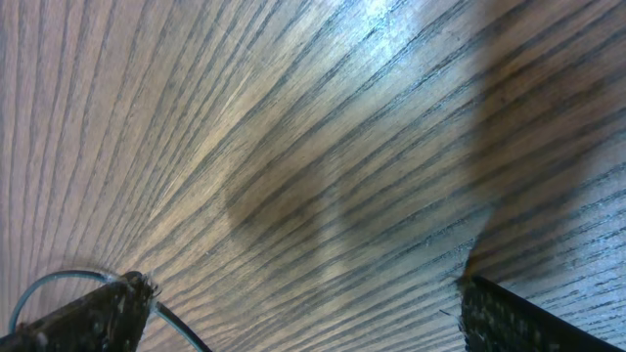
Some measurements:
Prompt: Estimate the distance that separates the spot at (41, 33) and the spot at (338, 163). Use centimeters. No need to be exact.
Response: I'd say 13cm.

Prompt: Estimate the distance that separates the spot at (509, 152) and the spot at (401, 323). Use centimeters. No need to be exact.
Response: I'd say 7cm.

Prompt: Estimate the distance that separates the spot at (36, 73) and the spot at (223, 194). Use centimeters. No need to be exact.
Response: I'd say 10cm.

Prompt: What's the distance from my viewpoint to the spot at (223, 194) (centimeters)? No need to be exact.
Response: It's roughly 13cm from the lens.

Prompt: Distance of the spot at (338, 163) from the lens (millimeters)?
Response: Roughly 101mm.

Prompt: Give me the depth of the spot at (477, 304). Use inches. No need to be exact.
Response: I'd estimate 3in.

